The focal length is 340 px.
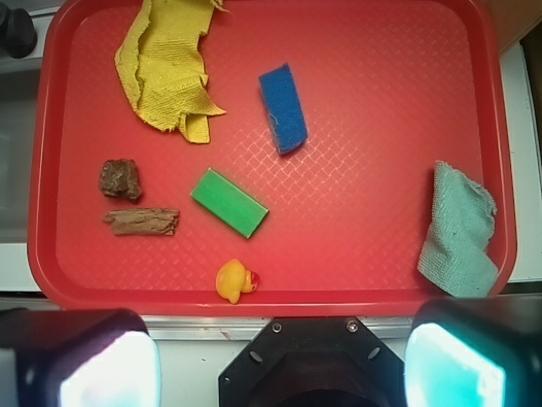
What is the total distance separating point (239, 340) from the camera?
295 millimetres

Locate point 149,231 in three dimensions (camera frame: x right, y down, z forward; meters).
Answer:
(-0.108, 0.025, 0.299)

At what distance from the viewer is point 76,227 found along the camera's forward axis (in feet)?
1.003

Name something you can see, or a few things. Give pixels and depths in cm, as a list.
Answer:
- rough dark rock [119,178]: 29.3 cm
- bright blue sponge [284,106]: 30.1 cm
- red tray [386,19]: 31.9 cm
- blue cloth [458,233]: 27.2 cm
- green block [228,202]: 29.6 cm
- glossy yellow rubber duck [233,281]: 27.7 cm

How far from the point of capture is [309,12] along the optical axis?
32.1 centimetres

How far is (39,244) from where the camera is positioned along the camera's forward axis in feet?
0.962

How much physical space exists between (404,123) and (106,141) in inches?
10.92

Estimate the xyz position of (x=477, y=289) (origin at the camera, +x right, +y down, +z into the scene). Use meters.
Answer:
(0.168, 0.069, 0.267)

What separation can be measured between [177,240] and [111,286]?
73mm

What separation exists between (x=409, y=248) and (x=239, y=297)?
15.5 centimetres

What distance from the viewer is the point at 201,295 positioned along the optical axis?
0.290 meters

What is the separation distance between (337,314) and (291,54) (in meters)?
0.237

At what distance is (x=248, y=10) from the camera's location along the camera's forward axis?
12.70 inches

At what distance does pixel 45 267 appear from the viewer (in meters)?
0.293

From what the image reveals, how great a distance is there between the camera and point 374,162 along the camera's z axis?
0.306 metres
